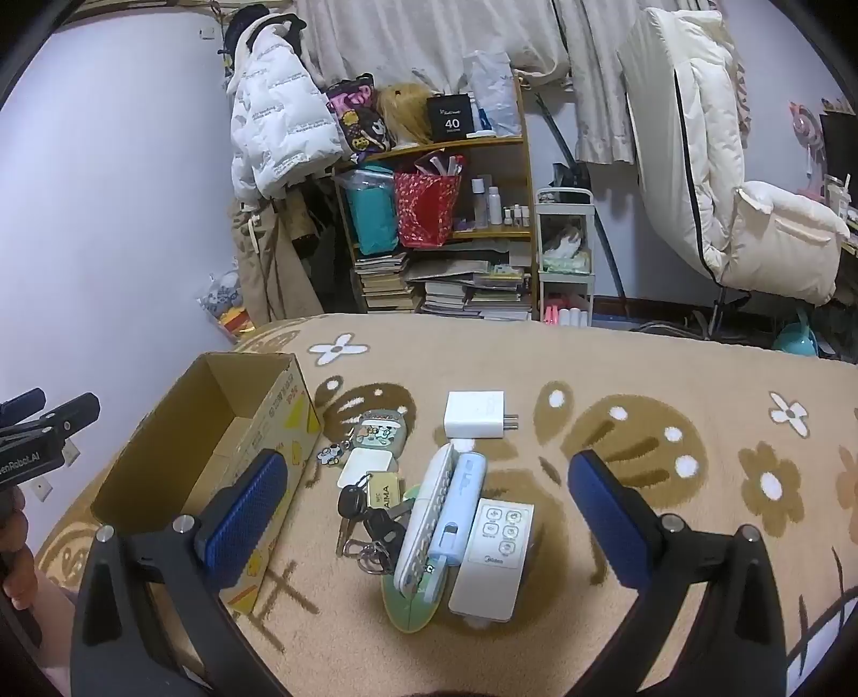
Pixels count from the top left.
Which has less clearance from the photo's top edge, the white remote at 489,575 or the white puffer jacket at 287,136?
the white puffer jacket
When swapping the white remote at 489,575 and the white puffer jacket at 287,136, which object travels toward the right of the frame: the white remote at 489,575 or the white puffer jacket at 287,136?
the white puffer jacket
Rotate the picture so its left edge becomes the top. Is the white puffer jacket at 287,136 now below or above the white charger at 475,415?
above
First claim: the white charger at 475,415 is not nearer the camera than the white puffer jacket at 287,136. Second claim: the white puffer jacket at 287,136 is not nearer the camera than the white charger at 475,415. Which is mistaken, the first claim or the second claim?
the first claim
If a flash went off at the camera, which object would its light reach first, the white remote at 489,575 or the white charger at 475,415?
the white remote
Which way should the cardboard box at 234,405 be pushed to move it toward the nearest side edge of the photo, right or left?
left
